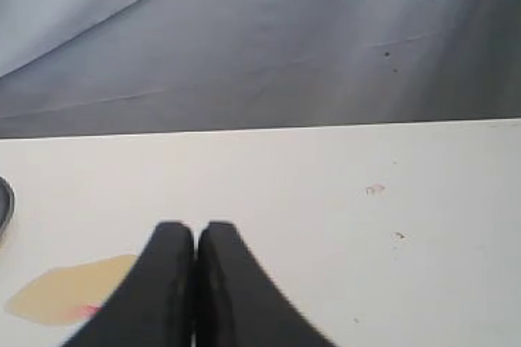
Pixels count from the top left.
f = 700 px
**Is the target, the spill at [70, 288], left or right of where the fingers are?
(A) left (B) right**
(A)

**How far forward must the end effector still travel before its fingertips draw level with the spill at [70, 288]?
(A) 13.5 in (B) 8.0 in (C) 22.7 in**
(A)

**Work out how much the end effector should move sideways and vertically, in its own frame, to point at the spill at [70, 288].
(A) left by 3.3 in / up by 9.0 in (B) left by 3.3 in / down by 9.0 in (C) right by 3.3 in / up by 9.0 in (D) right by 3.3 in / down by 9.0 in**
(B)

